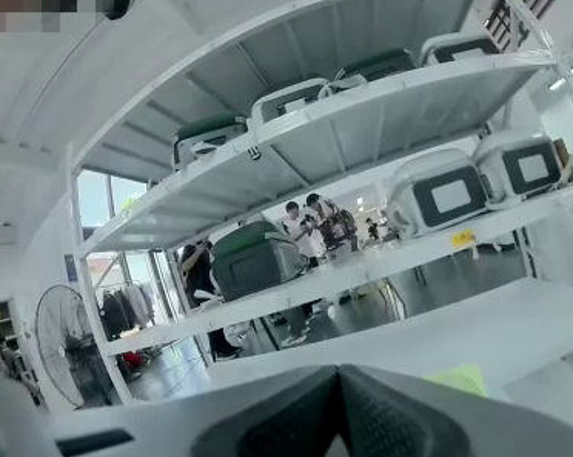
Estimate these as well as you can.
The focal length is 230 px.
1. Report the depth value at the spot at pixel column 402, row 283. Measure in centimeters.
292.3
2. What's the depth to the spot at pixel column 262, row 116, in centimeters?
77.4
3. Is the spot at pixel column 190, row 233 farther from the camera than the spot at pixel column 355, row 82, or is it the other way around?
spot at pixel column 190, row 233
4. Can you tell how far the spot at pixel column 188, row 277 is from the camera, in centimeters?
257.7
